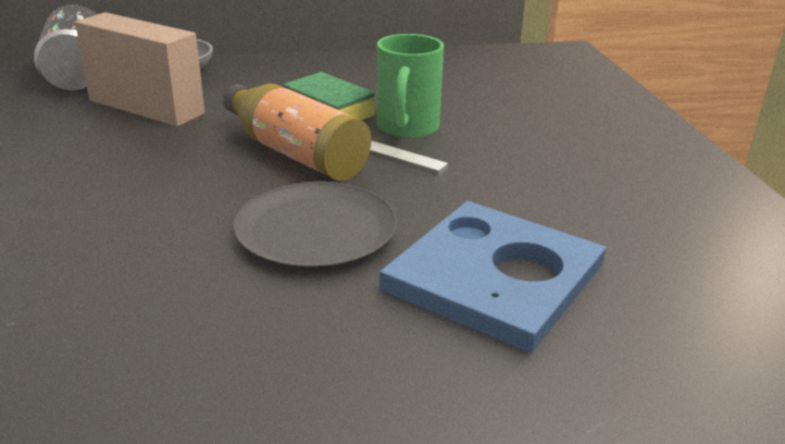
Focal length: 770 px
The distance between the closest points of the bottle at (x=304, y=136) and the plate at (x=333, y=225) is 1cm.
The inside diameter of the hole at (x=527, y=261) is 5cm.
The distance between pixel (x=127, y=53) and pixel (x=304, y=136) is 24cm.
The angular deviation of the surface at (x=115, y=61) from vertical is 0°.
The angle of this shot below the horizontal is 31°.
